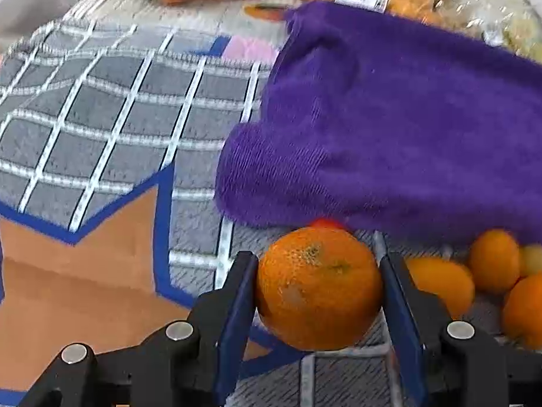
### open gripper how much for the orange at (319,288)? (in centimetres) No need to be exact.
approx. 4 centimeters

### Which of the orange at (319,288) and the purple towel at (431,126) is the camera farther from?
the purple towel

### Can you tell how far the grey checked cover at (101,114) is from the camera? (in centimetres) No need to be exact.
approx. 21 centimeters

